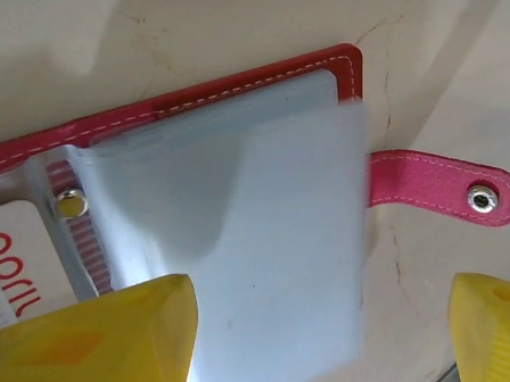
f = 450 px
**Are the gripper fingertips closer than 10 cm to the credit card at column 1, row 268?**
yep

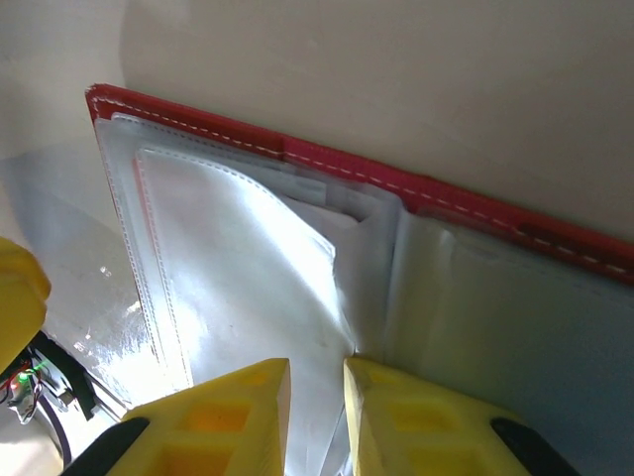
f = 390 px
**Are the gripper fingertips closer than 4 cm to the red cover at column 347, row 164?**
nope

